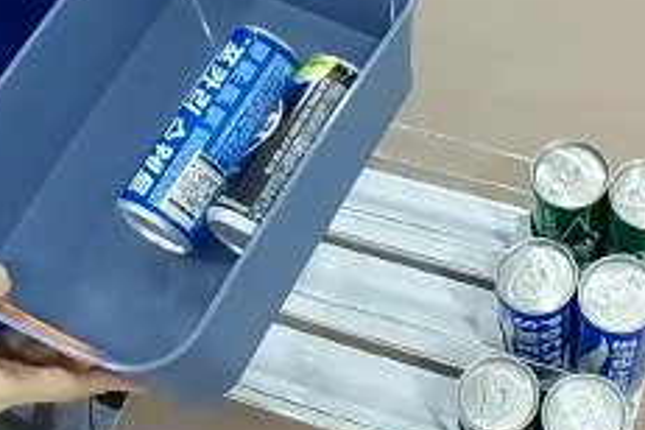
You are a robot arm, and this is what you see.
Does the blue can at (x=208, y=135) stay within the width that fits between gripper fingers opened to 20 mm? Answer: No.
Please state how far the blue can at (x=208, y=135) has to travel left/right, up/down and forward/back, in directions relative to the camera, to get to the black can at (x=291, y=129). Answer: Right by 45 mm, up by 5 mm and forward by 16 mm.
